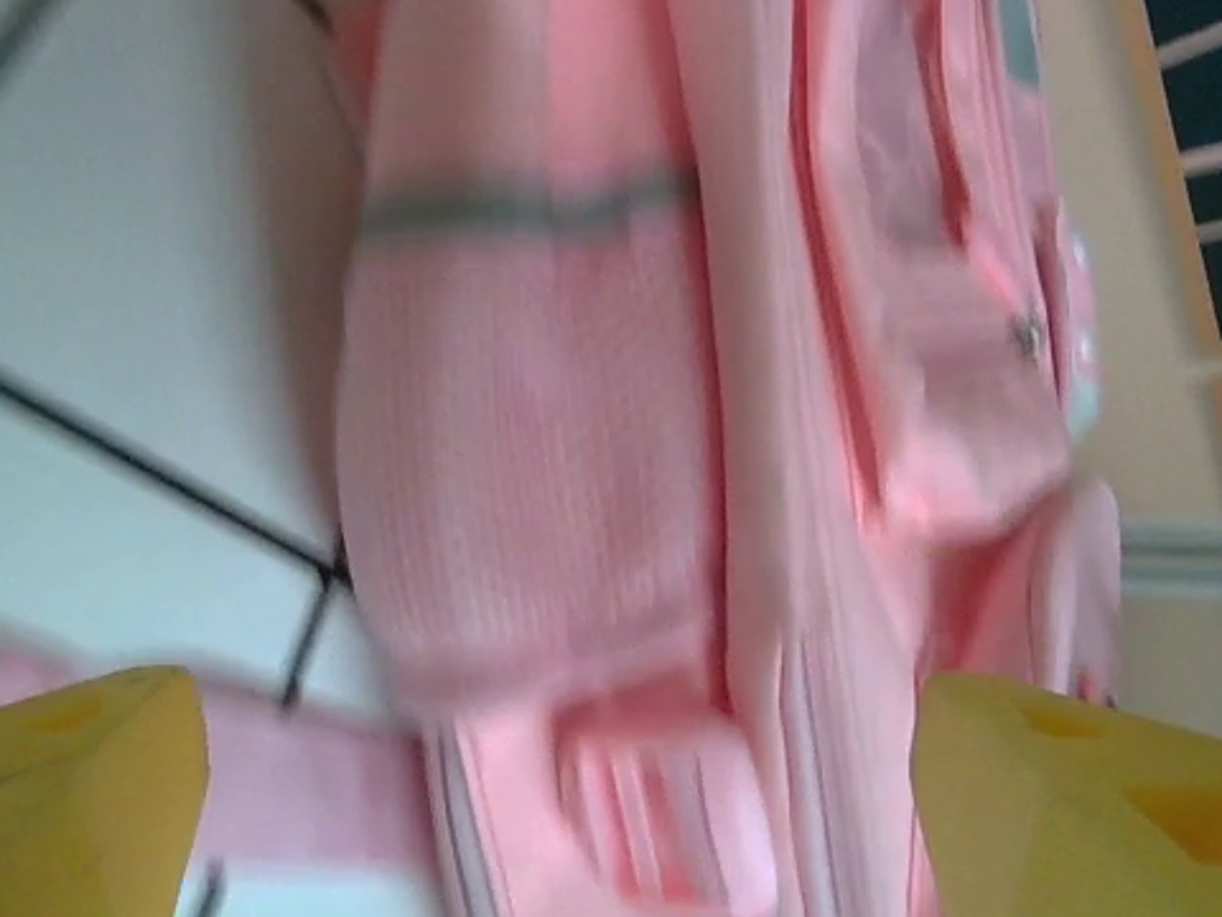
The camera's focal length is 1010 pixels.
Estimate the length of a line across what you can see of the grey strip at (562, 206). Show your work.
True span ≈ 5.8 cm
Edges: (361, 224), (696, 195)
Apparent span = √((696 - 361)² + (224 - 195)²) = 336 px
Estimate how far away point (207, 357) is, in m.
0.182
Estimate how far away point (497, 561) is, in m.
0.160
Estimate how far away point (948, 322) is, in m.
0.227
